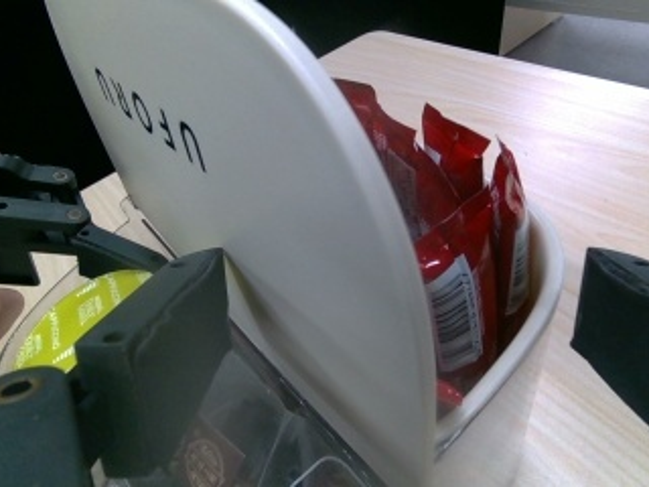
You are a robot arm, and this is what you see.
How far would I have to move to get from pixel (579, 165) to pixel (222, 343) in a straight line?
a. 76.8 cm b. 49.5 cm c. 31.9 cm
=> c. 31.9 cm
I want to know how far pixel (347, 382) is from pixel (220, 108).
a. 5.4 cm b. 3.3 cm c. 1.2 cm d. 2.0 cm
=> a. 5.4 cm
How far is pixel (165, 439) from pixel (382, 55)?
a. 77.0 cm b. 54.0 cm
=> b. 54.0 cm
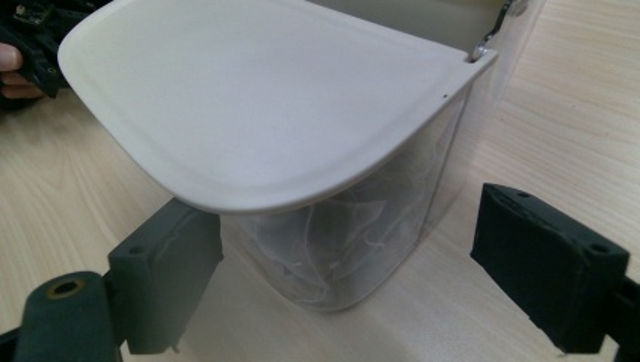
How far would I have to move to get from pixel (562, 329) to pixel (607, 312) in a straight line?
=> 0.9 cm
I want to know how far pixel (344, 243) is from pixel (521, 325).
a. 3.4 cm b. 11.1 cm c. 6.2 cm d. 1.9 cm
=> b. 11.1 cm
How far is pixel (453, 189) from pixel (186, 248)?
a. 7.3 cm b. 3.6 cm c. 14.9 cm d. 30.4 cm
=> c. 14.9 cm
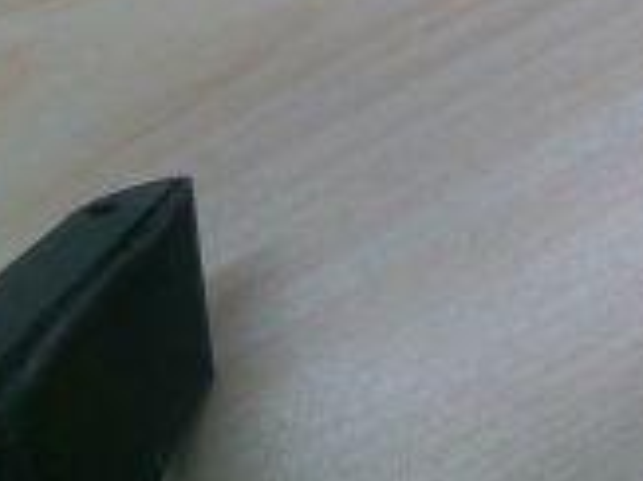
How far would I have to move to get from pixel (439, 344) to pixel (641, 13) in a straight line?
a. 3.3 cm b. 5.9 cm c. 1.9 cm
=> b. 5.9 cm
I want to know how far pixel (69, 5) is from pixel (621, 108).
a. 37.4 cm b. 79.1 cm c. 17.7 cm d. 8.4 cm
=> d. 8.4 cm
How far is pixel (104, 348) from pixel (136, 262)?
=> 0.8 cm
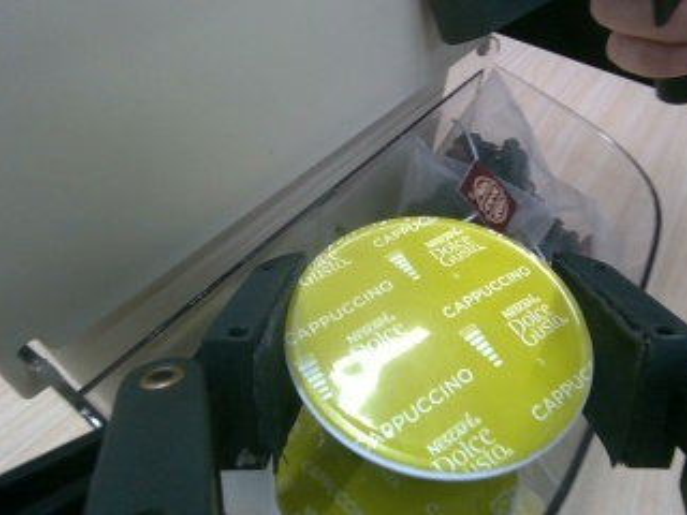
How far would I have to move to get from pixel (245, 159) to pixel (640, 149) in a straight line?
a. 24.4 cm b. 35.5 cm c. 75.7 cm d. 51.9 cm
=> b. 35.5 cm
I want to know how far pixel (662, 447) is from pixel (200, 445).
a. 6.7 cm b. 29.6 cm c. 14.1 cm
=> a. 6.7 cm
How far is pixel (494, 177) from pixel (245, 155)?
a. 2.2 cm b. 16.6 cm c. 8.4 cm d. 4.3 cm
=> c. 8.4 cm
